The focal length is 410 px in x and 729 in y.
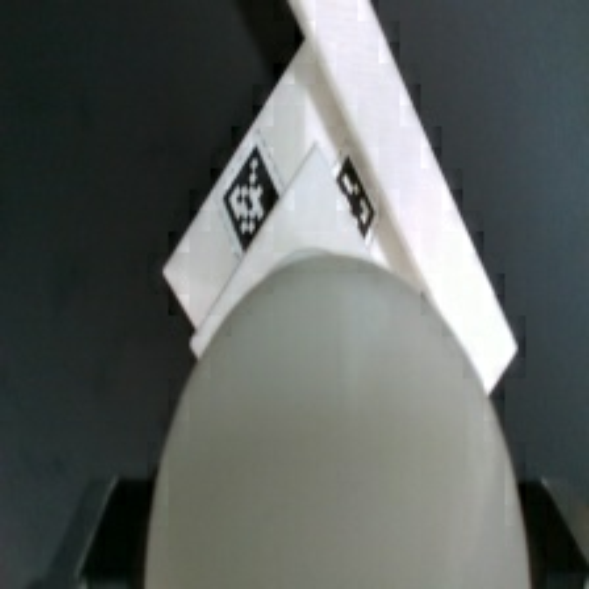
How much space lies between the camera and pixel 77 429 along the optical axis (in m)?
0.20

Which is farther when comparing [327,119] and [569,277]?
[569,277]

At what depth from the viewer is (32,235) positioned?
0.19m

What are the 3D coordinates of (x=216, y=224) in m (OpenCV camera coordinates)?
(-0.037, -0.016, 0.185)

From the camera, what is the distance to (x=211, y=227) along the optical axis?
0.610ft

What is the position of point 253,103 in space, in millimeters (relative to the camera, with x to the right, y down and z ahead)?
(-20, -47, 188)

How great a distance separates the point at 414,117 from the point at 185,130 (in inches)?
3.92

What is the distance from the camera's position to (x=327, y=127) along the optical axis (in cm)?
17.8

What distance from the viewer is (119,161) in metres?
0.19

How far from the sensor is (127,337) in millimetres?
200

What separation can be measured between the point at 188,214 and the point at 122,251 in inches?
1.26

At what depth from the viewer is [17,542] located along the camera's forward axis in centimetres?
21.2

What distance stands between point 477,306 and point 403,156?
4.9 centimetres

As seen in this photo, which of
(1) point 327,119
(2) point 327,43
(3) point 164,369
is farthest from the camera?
(3) point 164,369

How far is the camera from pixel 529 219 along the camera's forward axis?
0.20 meters

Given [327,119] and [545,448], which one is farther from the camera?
[545,448]

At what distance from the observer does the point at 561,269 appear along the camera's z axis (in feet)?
0.69

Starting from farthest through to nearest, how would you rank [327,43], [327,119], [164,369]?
1. [164,369]
2. [327,119]
3. [327,43]

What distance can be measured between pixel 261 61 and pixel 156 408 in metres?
0.11

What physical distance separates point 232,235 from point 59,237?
0.08 meters

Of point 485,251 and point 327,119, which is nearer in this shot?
point 327,119

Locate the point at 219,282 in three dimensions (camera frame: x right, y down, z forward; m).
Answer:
(-0.035, -0.002, 0.185)

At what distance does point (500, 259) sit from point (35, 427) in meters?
0.23
